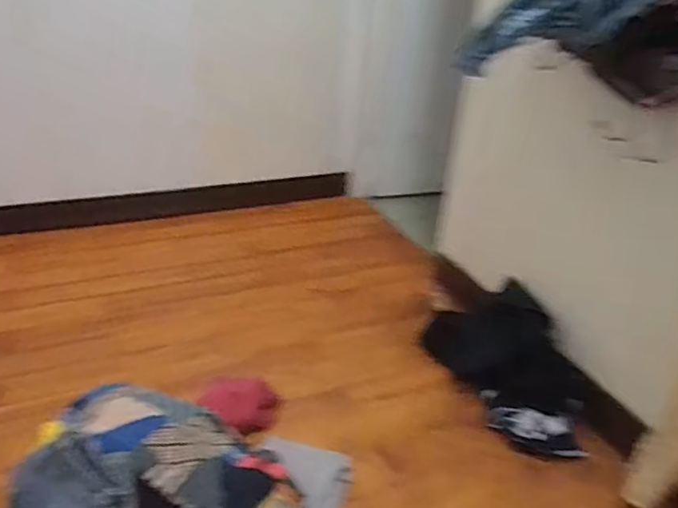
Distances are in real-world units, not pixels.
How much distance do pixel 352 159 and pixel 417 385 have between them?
3.255 feet

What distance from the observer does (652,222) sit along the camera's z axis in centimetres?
94.1

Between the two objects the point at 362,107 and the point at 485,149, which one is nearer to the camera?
the point at 485,149

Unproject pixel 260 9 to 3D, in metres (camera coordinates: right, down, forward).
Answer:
(-0.234, -0.727, 1.659)

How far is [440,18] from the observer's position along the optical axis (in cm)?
186.6

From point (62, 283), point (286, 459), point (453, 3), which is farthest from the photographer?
point (453, 3)

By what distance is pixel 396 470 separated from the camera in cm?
104.8

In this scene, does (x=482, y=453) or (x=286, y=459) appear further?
(x=482, y=453)

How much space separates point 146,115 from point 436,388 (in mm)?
1106

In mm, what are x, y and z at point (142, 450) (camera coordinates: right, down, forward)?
(-307, 308, 872)

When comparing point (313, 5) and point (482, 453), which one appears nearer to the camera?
point (482, 453)

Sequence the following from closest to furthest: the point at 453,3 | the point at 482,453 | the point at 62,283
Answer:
the point at 482,453 < the point at 62,283 < the point at 453,3

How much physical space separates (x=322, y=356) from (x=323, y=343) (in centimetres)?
4.3

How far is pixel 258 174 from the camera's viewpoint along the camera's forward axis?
188.5 centimetres

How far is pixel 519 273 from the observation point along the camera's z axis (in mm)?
1281

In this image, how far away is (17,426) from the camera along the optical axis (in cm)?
114.7

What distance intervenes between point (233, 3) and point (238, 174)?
20.25 inches

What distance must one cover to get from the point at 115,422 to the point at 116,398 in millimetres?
47

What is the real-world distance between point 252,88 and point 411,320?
883 mm

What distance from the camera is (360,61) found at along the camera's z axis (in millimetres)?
1865

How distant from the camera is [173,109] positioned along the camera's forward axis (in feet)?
5.378

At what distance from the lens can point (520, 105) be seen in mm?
1197

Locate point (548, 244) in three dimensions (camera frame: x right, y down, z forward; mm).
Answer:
(444, -19, 1197)
